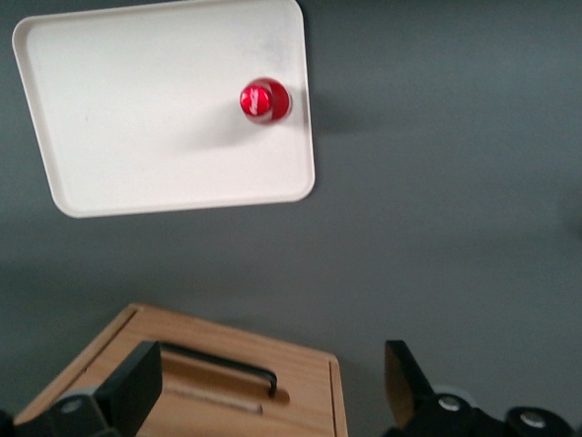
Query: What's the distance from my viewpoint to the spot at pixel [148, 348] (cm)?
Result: 13.2 cm.
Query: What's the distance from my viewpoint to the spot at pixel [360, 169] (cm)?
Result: 53.2 cm.
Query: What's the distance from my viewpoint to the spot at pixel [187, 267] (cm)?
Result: 58.1 cm.
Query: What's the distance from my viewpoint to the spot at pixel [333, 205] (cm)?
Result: 54.8 cm.
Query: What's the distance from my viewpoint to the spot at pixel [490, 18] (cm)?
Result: 47.4 cm.
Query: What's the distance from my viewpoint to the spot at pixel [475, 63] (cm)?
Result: 48.9 cm.
